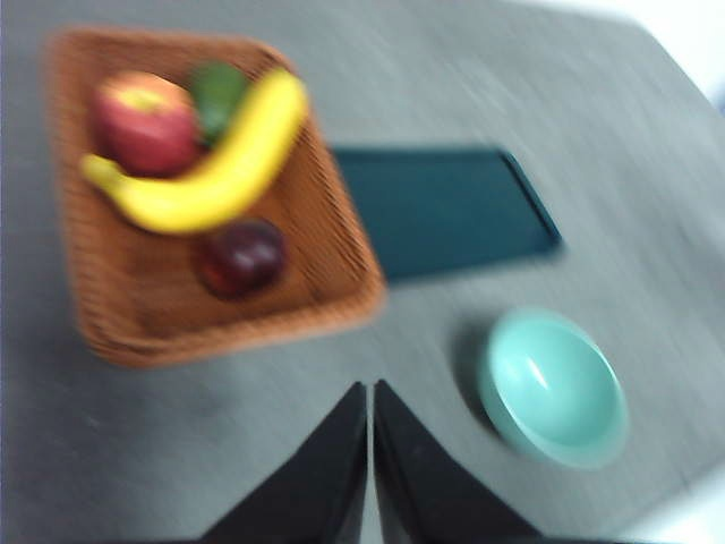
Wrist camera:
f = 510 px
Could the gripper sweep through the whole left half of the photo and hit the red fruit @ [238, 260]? Yes
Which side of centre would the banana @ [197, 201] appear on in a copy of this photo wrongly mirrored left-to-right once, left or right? Right
